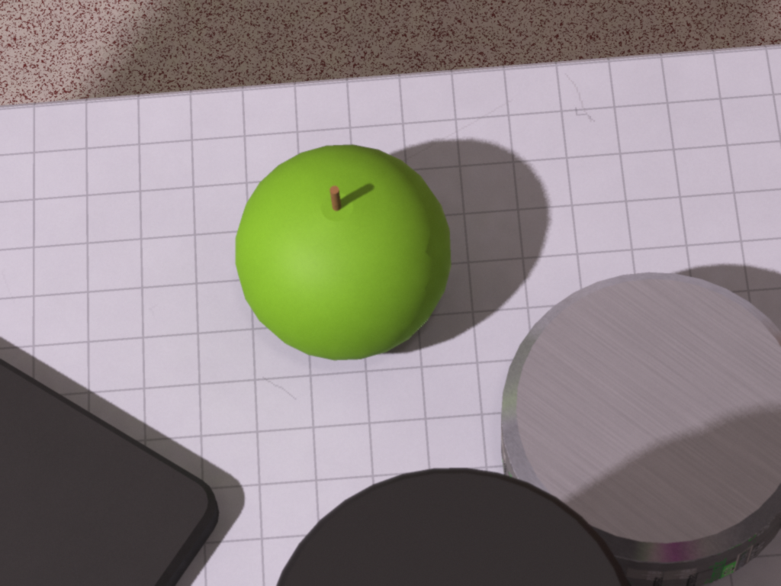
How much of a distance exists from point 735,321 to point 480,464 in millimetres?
84

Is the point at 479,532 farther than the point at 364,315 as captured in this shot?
No

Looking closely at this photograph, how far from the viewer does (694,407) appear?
1.998 ft

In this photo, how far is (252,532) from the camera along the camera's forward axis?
63.6cm

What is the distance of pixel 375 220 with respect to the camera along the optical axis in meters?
0.614

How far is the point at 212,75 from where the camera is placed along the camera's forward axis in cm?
179.6

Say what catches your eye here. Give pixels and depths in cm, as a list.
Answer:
- can (654, 423): 60.7 cm

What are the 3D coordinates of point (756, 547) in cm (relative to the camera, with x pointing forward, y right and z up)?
(61.3, 10.0, -6.9)

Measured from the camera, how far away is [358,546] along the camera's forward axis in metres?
0.480

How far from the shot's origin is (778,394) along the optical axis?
609 mm

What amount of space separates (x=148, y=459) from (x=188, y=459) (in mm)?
16

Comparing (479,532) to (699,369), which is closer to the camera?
(479,532)

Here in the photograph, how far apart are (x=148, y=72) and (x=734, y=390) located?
1240 millimetres

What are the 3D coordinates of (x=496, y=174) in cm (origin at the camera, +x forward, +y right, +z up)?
(68.1, 3.2, 3.6)

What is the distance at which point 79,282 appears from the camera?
0.672 m

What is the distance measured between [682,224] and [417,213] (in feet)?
0.308

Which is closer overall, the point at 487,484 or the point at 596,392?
the point at 487,484

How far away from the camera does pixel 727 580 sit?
0.624 m
